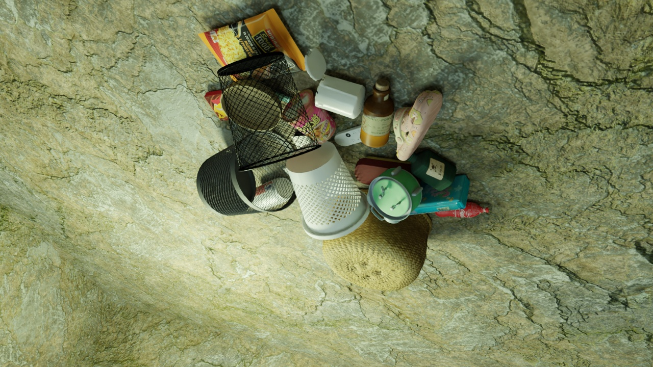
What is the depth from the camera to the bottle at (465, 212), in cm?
124.7
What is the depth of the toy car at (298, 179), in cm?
138.6
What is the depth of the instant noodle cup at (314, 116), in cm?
112.6
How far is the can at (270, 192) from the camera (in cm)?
145.5
